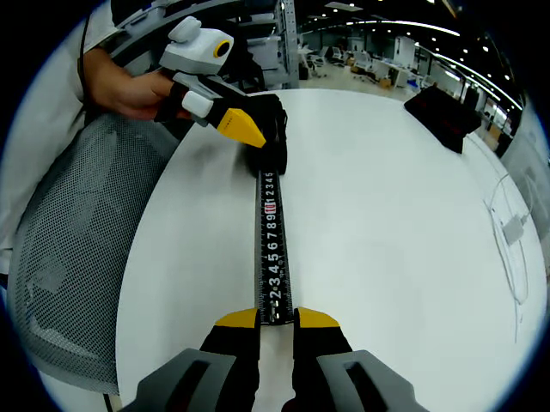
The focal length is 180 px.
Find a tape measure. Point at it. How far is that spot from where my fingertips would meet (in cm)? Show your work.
Where the fingertips would meet: at (283, 301), depth ≈ 12.5 cm
Tape measure: at (273, 296), depth ≈ 11.4 cm
Forward = object depth - fingertip depth = 11.4 - 12.5 = -1.1 cm
Right of the fingertips ≈ -0.7 cm
Down from the fingertips ≈ -0.9 cm
Total distance = √(forward² + right² + down²) = √((-1.1)² + (-0.7)² + (-0.9)²) = 1.6 cm
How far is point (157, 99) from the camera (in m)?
0.155
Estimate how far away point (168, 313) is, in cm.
12.9
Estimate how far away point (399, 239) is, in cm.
15.4
